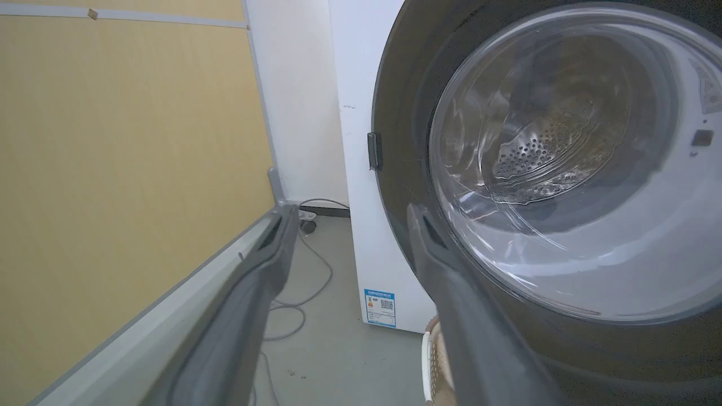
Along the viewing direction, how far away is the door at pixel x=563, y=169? The depth is 17.0 in.
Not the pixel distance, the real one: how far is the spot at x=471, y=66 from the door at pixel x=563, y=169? roughly 8.9 in
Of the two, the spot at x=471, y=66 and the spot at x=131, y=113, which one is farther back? The spot at x=131, y=113.
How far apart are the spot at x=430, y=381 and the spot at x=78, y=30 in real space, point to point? 38.0 in or so.
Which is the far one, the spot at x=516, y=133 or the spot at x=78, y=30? The spot at x=78, y=30 is the farther one.
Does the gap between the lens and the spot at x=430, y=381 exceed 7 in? Yep
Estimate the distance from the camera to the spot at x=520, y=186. Approximately 18.1 in.
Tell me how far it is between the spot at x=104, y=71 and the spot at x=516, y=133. The distance is about 34.2 in.
